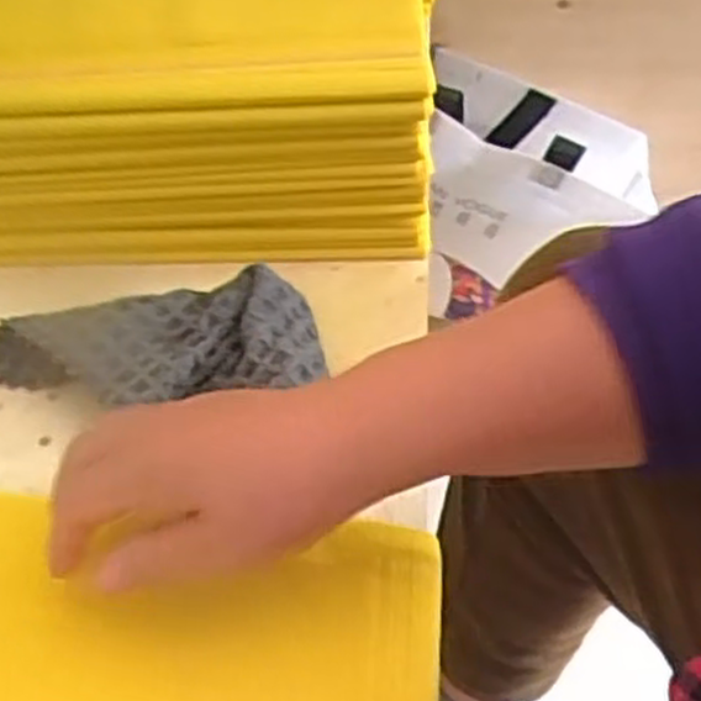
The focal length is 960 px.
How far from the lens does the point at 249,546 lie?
1.096ft

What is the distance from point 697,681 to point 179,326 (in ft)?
0.926

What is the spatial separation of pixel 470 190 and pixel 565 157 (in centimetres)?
9.0

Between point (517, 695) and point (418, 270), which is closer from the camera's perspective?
point (418, 270)

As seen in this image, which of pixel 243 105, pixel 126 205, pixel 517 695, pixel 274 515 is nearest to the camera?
pixel 274 515

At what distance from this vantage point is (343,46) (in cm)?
51.4

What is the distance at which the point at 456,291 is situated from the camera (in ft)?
3.369

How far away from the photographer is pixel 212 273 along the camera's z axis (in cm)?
56.5

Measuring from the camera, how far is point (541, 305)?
0.343m

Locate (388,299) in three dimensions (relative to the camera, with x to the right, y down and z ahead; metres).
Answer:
(0.020, -0.029, 0.534)

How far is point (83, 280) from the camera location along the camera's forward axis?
56.4 centimetres

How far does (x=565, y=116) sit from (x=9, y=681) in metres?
0.751

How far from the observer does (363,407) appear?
33.8cm

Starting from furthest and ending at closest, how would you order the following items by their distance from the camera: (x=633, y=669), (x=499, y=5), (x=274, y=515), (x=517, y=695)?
(x=499, y=5), (x=633, y=669), (x=517, y=695), (x=274, y=515)

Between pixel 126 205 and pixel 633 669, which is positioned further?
pixel 633 669

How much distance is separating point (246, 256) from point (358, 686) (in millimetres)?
274

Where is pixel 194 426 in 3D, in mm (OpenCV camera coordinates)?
(-57, 27, 347)

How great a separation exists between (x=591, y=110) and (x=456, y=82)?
134mm

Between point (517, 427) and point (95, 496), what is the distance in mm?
153

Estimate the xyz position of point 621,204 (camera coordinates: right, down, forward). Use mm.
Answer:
(252, -137, 911)

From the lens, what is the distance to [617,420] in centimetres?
33.5

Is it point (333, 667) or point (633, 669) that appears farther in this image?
point (633, 669)

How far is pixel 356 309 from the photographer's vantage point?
52.2 cm
